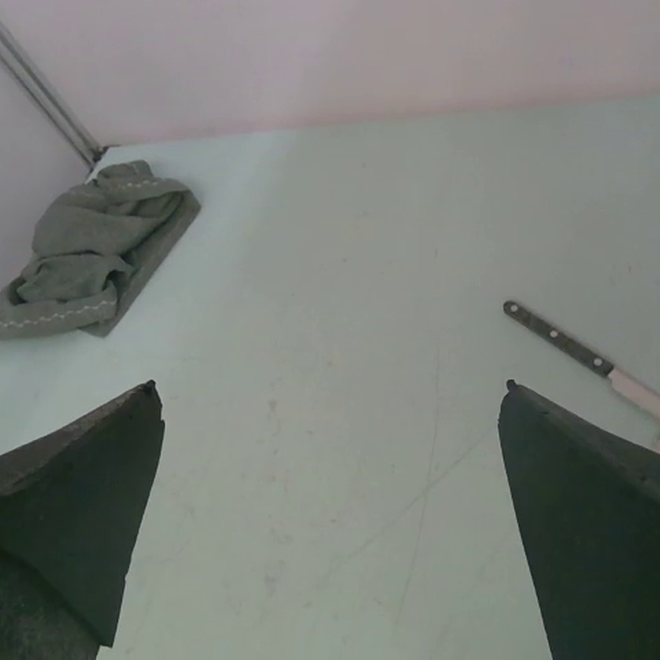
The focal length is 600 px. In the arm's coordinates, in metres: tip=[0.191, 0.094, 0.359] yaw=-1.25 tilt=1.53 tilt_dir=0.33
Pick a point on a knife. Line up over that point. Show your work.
Knife: pixel (635, 392)
Where the gripper would land: (503, 632)
Error right in the image ≈ 0.134 m
Error up in the image ≈ 0.165 m
Image right, in the arm's axes = (cos(yaw), sin(yaw)) = (cos(-1.25), sin(-1.25)) = (0.315, -0.949)
Image up, in the arm's axes = (-sin(yaw), cos(yaw)) = (0.949, 0.315)
Move = error right × image right + error up × image up = 0.134 × (0.315, -0.949) + 0.165 × (0.949, 0.315) = (0.199, -0.075) m
Goal = tip + move = (0.191, 0.094) + (0.199, -0.075) = (0.390, 0.019) m
Distance to move = √(0.199² + (-0.075)²) = 0.213 m
Lined up before moving (within 0.02 m)? 0.213 ≥ 0.02, so no
